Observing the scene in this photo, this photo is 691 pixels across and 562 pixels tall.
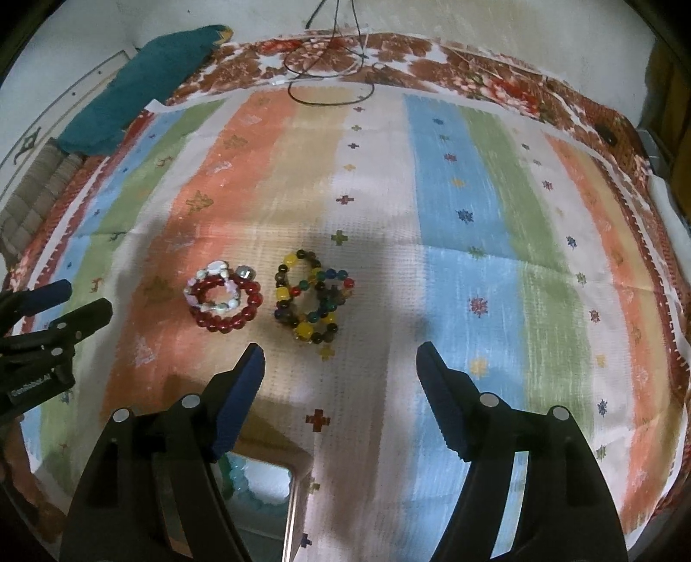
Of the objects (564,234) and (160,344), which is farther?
(564,234)

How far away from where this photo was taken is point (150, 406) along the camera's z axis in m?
0.183

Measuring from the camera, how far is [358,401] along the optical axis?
0.198m

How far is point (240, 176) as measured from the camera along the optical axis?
0.316 m

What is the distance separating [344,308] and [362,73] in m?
0.571

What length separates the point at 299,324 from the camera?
0.215 metres

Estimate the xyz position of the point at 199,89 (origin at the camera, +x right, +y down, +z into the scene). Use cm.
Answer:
(-39.1, -52.1, 49.5)

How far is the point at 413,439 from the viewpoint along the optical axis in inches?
7.07

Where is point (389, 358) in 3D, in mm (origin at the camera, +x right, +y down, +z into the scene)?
(37, 63, 213)

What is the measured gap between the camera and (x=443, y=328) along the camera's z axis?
223mm

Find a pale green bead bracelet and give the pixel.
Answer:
[240, 476]

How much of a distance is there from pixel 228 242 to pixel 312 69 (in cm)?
51.9

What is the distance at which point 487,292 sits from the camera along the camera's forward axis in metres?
0.237

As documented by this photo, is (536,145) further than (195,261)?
Yes

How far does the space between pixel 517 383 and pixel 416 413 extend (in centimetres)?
10.4

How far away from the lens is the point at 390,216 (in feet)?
0.914

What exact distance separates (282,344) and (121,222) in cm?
32.8

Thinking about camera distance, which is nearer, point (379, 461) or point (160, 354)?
point (379, 461)

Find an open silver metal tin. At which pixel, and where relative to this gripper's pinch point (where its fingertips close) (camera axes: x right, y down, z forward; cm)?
(268, 489), offset (-6.2, 12.8, 2.9)
